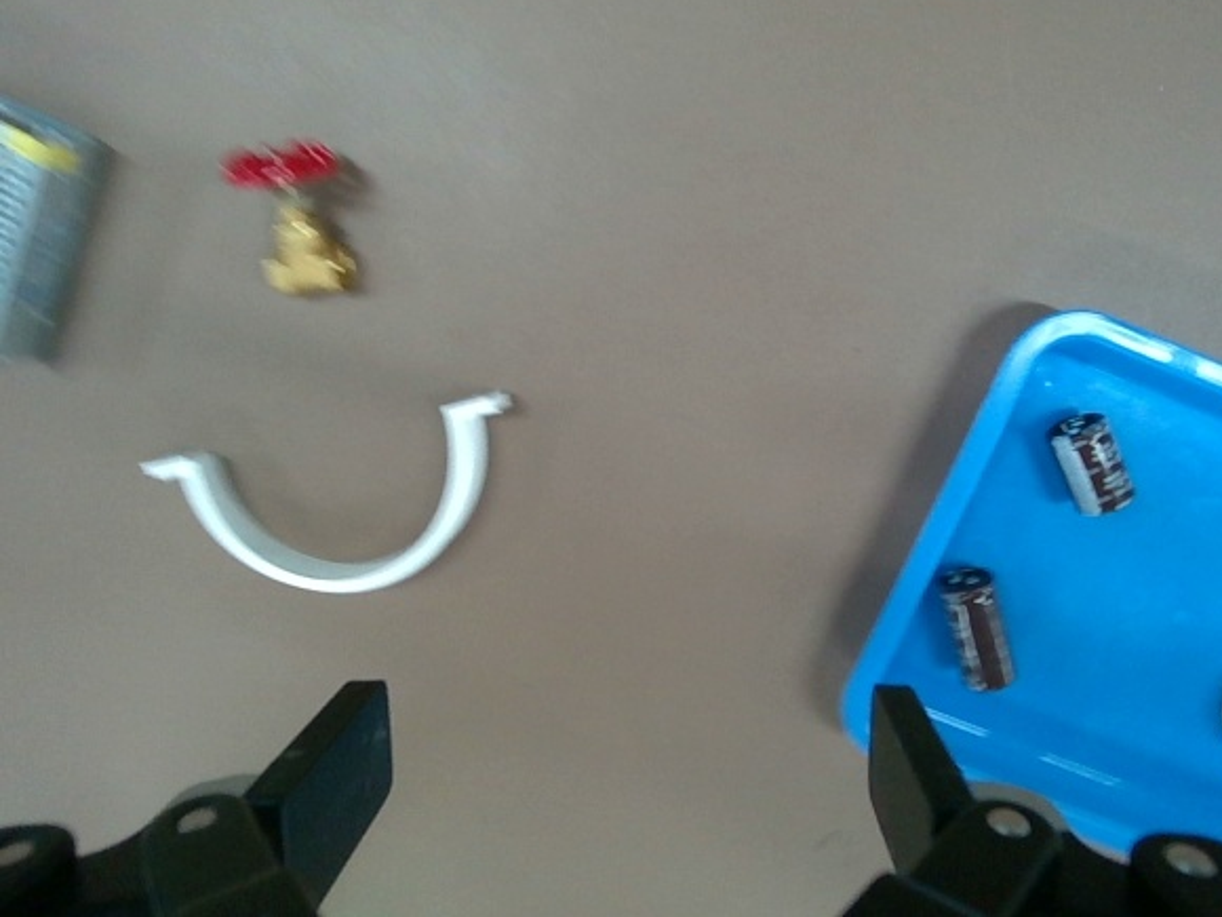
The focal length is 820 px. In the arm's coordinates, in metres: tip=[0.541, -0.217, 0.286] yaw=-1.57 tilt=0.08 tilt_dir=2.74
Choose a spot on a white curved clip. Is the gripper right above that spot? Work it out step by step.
White curved clip: pixel (203, 475)
Going straight down, the gripper lands at: (679, 448)
Offset right in the picture ~ -0.262 m
Offset up in the picture ~ -0.010 m
Picture right, in the arm's axes = (cos(yaw), sin(yaw)) = (cos(-1.57), sin(-1.57)) = (0.001, -1.000)
Picture up, in the arm's axes = (-sin(yaw), cos(yaw)) = (1.000, 0.001)
Move = offset right * picture right + offset up * picture up = -0.262 * (0.001, -1.000) + (-0.010) * (1.000, 0.001) = (-0.010, 0.262) m
Goal = tip + move = (0.541, -0.217) + (-0.010, 0.262) = (0.531, 0.045) m
Length of the move = sqrt((-0.010)**2 + 0.262**2) = 0.262 m
Lined up (within 0.02 m)? 0.262 >= 0.02, so no
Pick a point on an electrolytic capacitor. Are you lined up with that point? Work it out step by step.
Electrolytic capacitor: pixel (966, 589)
Going straight down, the gripper lands at: (679, 448)
Offset right in the picture ~ 0.151 m
Offset up in the picture ~ -0.072 m
Picture right, in the arm's axes = (cos(yaw), sin(yaw)) = (cos(-1.57), sin(-1.57)) = (0.001, -1.000)
Picture up, in the arm's axes = (-sin(yaw), cos(yaw)) = (1.000, 0.001)
Move = offset right * picture right + offset up * picture up = 0.151 * (0.001, -1.000) + (-0.072) * (1.000, 0.001) = (-0.072, -0.151) m
Goal = tip + move = (0.541, -0.217) + (-0.072, -0.151) = (0.469, -0.368) m
Length of the move = sqrt((-0.072)**2 + (-0.151)**2) = 0.167 m
Lined up (within 0.02 m)? 0.167 >= 0.02, so no
